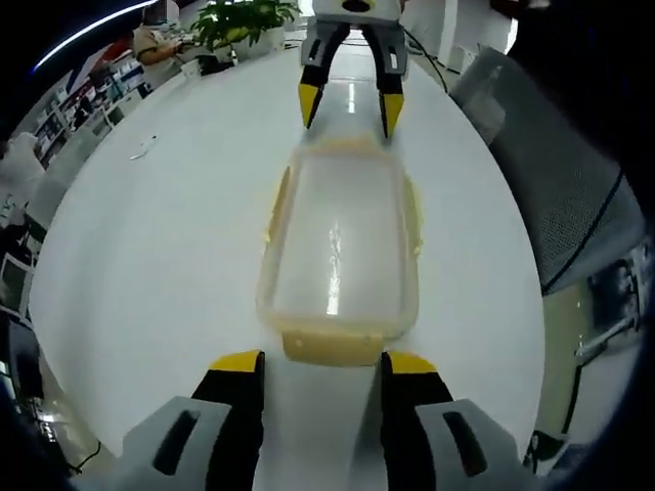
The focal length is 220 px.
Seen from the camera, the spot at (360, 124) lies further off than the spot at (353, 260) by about 3.2 inches.
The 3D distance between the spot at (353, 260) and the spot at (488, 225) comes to 5.7 inches.
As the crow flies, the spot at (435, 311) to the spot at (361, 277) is 2.4 inches.
